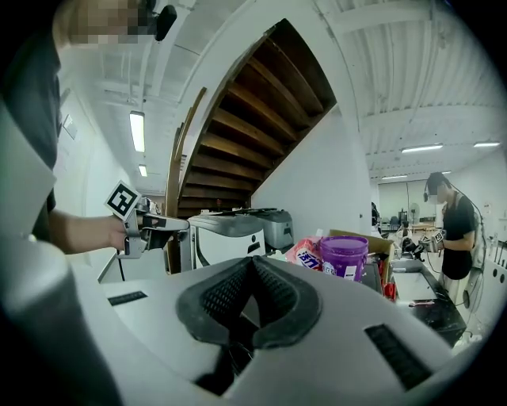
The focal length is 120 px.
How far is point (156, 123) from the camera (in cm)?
148.6
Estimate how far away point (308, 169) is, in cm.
149.4
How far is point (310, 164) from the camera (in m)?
1.478
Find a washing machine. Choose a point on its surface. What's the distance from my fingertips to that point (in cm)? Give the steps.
Where the fingertips would meet: pixel (246, 255), depth ≈ 10.7 cm
Washing machine: pixel (229, 236), depth ≈ 70.0 cm
Forward = object depth − fingertip depth = 70.0 − 10.7 = 59.3 cm
Right of the fingertips ≈ -14.3 cm
Down from the fingertips ≈ 17.2 cm
Straight-line distance = √(forward² + right² + down²) = √(59.3² + (-14.3)² + 17.2²) = 63.4 cm
